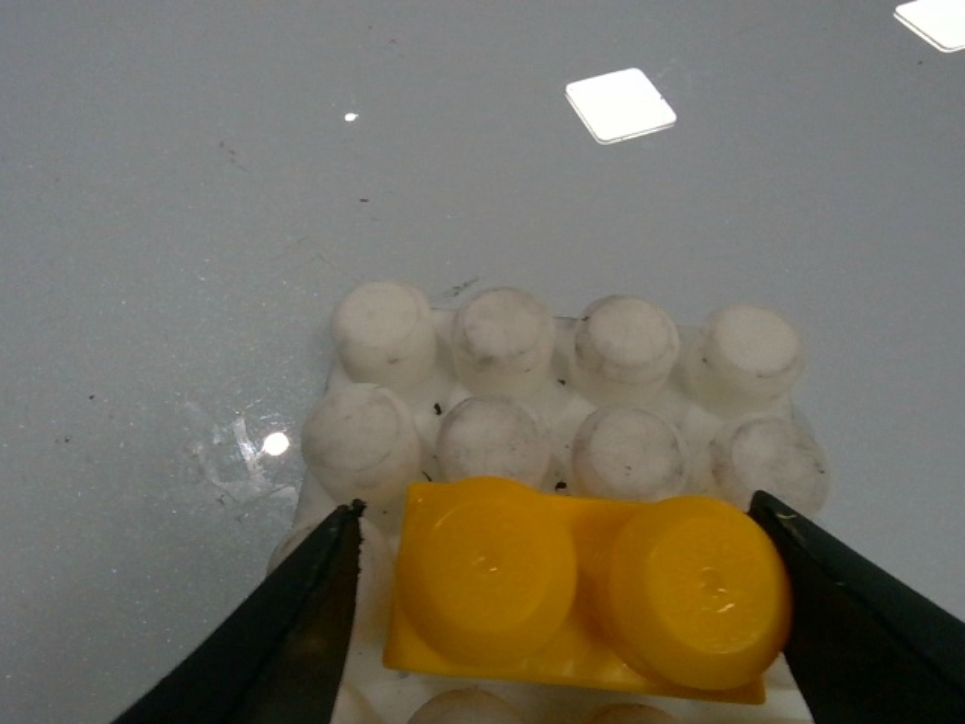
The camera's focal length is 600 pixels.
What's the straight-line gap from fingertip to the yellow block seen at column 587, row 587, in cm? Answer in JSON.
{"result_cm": 1.7}
